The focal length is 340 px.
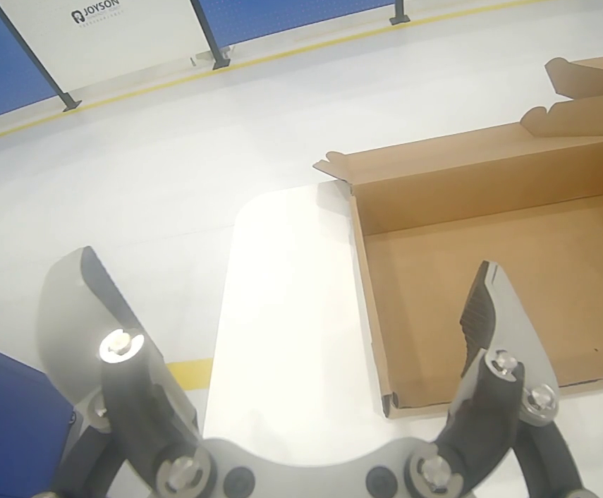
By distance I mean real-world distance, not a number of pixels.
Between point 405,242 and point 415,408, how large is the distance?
18.8cm

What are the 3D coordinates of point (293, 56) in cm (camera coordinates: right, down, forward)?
(-6.2, -152.2, 264.3)

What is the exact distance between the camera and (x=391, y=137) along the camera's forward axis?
5.636ft

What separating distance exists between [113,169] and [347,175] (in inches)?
86.23

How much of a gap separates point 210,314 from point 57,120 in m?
2.781

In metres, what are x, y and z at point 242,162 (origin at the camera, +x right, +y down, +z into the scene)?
(-0.321, -0.476, 1.875)

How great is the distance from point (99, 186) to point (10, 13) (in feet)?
6.013

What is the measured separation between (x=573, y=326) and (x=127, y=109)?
10.344 ft

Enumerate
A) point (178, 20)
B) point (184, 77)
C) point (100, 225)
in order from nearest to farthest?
point (100, 225)
point (178, 20)
point (184, 77)

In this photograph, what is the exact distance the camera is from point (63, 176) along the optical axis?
225.6cm

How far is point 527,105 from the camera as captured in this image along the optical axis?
163.3 cm

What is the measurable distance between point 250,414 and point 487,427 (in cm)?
28.2

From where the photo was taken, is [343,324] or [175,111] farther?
[175,111]

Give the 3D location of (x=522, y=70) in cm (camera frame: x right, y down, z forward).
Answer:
(126.9, -102.4, 182.5)

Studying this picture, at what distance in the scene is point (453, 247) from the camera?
0.367 meters

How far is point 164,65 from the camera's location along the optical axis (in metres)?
2.966

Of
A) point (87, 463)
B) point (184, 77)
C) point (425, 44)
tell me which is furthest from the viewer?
point (184, 77)

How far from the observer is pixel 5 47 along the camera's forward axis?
2702 mm

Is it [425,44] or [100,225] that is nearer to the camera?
[100,225]

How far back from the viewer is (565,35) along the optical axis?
1964 mm

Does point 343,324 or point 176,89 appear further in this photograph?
point 176,89

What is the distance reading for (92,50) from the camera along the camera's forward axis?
2777mm

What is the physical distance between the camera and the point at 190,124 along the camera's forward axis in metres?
2.307
